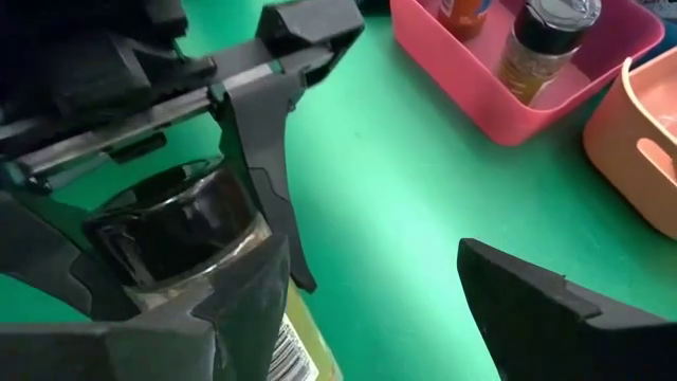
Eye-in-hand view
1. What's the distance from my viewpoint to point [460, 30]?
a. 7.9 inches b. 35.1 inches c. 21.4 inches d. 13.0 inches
d
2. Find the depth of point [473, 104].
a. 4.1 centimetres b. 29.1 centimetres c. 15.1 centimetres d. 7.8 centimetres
b
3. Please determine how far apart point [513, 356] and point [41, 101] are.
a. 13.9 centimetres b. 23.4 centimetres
a
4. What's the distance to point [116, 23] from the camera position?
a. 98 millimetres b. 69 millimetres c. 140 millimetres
a
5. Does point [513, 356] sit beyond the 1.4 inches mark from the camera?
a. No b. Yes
b
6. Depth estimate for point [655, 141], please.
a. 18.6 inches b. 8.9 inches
b
